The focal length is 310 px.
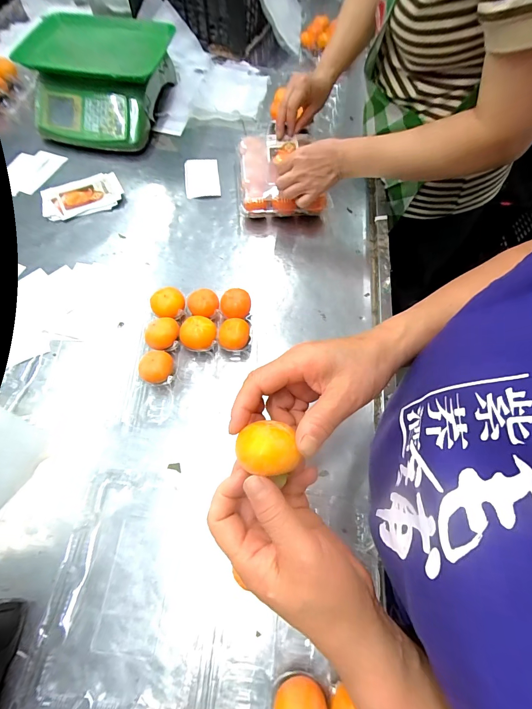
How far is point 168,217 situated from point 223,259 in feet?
0.49

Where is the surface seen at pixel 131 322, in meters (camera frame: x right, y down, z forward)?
(-0.214, -0.051, 0.500)

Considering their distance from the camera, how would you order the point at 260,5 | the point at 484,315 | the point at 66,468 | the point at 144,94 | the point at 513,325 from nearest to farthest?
the point at 513,325, the point at 484,315, the point at 66,468, the point at 144,94, the point at 260,5

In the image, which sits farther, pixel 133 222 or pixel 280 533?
pixel 133 222

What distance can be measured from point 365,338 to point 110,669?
1.354 ft

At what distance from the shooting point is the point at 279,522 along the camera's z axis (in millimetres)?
206

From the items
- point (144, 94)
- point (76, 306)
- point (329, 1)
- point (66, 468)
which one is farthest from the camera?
point (329, 1)

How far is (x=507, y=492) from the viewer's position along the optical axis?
0.16 metres

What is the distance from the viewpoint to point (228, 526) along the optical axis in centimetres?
22.5

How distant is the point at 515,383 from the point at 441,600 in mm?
122

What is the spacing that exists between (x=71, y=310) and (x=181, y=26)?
828 millimetres

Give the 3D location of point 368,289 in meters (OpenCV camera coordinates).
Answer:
(0.175, -0.111, 0.535)

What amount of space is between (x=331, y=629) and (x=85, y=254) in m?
0.62

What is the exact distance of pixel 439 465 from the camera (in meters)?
0.19

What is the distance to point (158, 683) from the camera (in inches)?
12.45

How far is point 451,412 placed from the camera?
19.4cm

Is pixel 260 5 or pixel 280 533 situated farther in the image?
pixel 260 5

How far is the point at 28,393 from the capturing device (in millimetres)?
451

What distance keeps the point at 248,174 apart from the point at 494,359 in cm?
56.1

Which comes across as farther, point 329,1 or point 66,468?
point 329,1

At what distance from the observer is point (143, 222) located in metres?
0.61

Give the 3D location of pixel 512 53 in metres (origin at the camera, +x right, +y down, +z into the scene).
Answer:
(0.245, -0.300, 0.313)

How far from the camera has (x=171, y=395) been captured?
1.472 ft
